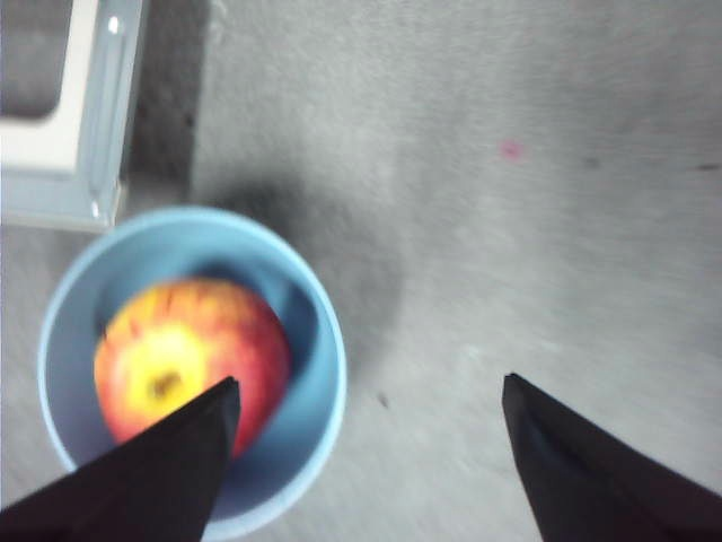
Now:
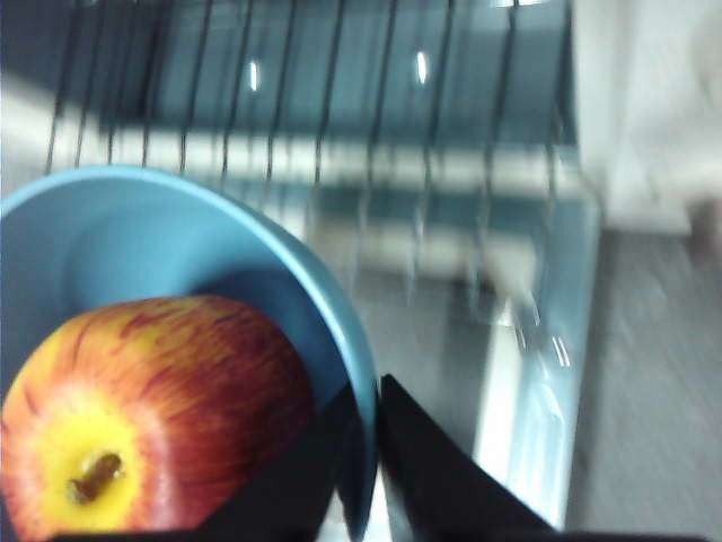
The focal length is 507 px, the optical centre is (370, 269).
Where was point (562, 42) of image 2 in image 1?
out of view
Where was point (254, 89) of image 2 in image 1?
out of view
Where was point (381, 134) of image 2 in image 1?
out of view
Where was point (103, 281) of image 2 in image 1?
out of view
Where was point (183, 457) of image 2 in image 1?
moved
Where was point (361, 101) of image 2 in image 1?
out of view
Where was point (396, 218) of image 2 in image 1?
out of view
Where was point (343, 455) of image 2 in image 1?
on the gripper
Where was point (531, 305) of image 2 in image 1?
out of view
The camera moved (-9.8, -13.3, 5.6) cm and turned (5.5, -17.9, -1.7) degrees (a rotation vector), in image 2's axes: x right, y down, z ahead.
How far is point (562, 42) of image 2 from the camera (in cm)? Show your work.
Same point in image 1: out of view, so can't triangulate
Depth by eye ≈ 24.9 cm
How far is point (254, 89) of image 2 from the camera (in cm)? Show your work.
Same point in image 1: out of view, so can't triangulate
Depth by eye ≈ 31.6 cm
